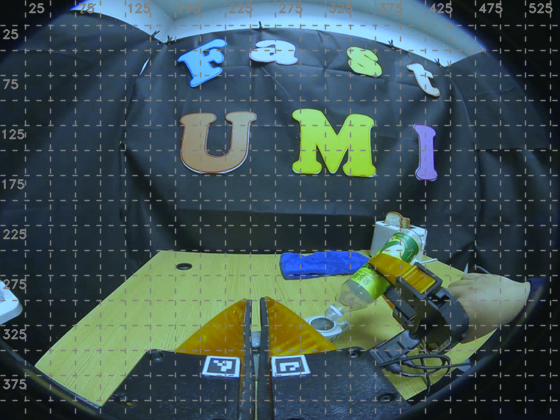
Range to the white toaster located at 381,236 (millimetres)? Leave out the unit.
704
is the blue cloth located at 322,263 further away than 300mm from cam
Yes.
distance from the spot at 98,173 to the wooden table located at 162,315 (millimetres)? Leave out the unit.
634
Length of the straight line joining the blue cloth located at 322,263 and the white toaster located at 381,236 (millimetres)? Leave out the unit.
260
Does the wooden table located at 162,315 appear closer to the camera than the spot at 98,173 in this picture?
Yes.
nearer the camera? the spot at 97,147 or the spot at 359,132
spot at 97,147
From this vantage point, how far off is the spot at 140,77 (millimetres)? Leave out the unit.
643
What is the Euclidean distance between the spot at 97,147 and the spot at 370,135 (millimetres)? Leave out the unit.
1080
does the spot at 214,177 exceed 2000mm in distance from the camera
No.
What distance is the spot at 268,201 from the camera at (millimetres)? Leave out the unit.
754
